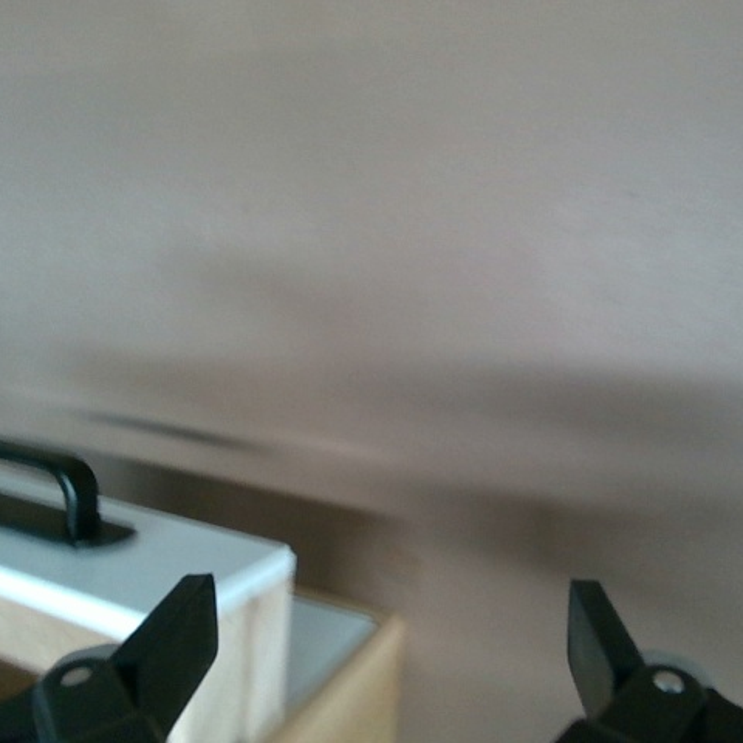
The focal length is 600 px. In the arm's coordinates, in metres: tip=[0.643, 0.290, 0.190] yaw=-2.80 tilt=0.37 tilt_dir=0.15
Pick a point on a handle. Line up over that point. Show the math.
Handle: pixel (73, 475)
Where the gripper would land: (537, 461)
Gap right in the picture ≈ -0.169 m
Gap up in the picture ≈ 0.012 m (as if seen from straight overhead; perspective puts the point's pixel below the landing spot)
Picture right, in the arm's axes = (cos(yaw), sin(yaw)) = (cos(-2.80), sin(-2.80)) = (-0.942, -0.335)
Picture up, in the arm's axes = (-sin(yaw), cos(yaw)) = (0.335, -0.942)
Move = gap right × picture right + gap up × picture up = -0.169 × (-0.942, -0.335) + 0.012 × (0.335, -0.942) = (0.163, 0.045) m
Target = tip + move = (0.643, 0.290) + (0.163, 0.045) = (0.806, 0.335) m
Length of the move = √(0.163² + 0.045²) = 0.169 m
Lined up before the move (within 0.02 m)? 0.169 ≥ 0.02, so no
